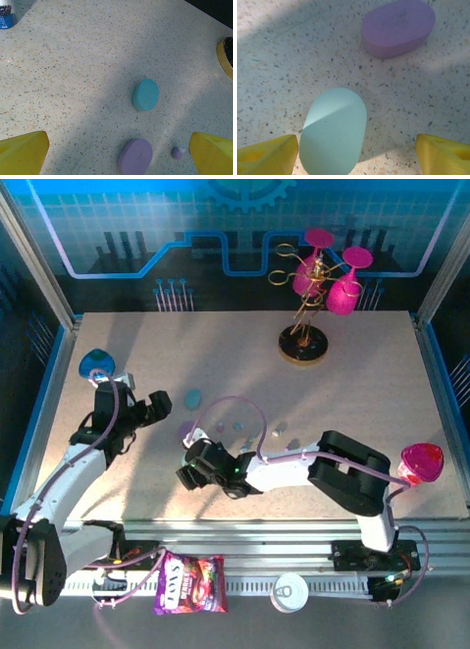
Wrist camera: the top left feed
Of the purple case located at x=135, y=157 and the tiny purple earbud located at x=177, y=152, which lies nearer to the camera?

The purple case.

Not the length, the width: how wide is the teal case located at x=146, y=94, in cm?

4.7 cm.

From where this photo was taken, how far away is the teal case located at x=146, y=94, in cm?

24.4 cm.

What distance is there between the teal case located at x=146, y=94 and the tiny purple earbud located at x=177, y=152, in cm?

11.6 cm.

